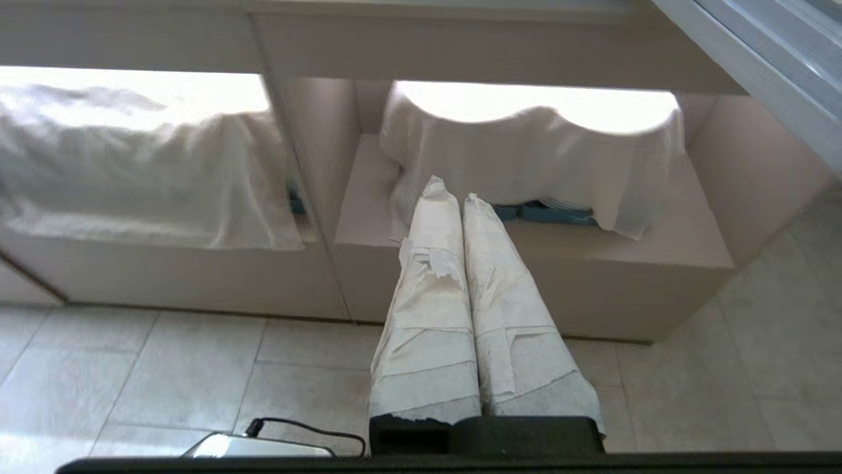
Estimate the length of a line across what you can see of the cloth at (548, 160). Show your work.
Real size ~ 53.4 cm
Edge pixels: (392, 158), (670, 162)
Size in the image = sqrt((670 - 392)**2 + (162 - 158)**2) = 278 px
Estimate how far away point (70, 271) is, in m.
1.068
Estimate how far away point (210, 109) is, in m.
0.809
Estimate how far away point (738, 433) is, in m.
1.055
